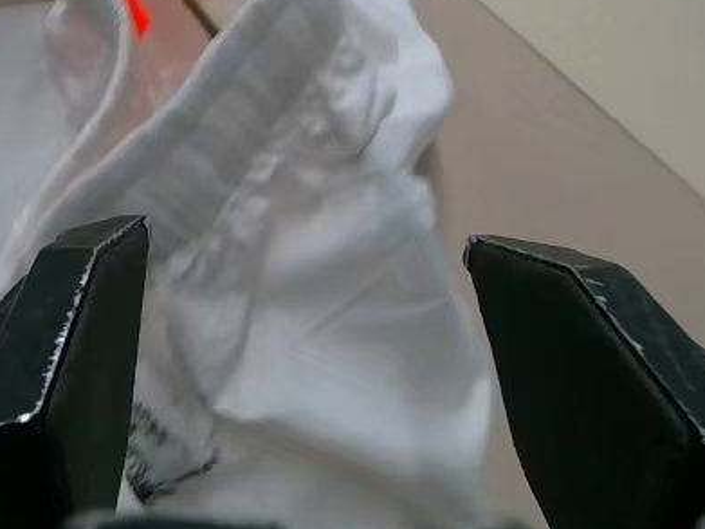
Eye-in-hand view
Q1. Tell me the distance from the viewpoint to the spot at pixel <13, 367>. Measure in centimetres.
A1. Maybe 5.9 cm.

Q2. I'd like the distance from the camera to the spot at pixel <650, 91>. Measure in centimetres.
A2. It's about 39.5 cm away.

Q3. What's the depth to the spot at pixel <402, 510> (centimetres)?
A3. Depth: 20.0 cm.

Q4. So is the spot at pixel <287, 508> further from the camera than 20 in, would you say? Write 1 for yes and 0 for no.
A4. 0

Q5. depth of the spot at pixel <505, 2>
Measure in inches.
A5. Roughly 16.1 in from the viewpoint.

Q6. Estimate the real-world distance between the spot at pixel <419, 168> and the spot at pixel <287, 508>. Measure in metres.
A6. About 0.154 m apart.

